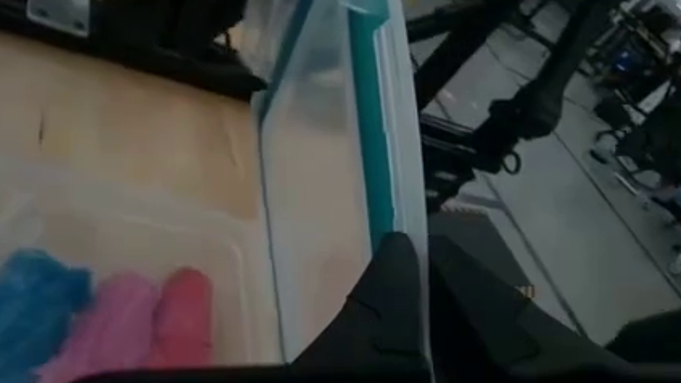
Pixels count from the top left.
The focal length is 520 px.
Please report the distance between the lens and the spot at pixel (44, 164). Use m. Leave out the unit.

0.409

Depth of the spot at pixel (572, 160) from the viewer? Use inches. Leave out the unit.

162.0

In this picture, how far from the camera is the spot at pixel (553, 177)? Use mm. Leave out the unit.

3543

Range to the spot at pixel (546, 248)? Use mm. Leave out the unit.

2719

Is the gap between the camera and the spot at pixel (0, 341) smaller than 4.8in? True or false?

false

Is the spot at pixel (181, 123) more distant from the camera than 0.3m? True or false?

true

